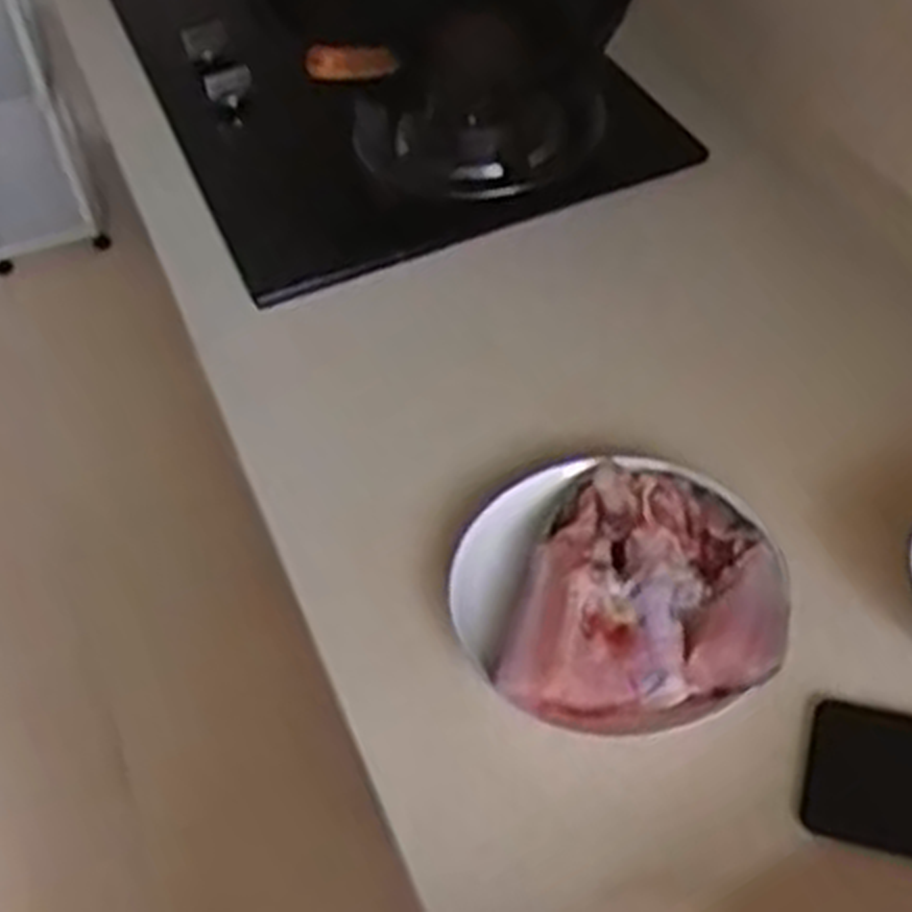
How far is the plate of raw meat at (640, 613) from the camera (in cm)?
74.2
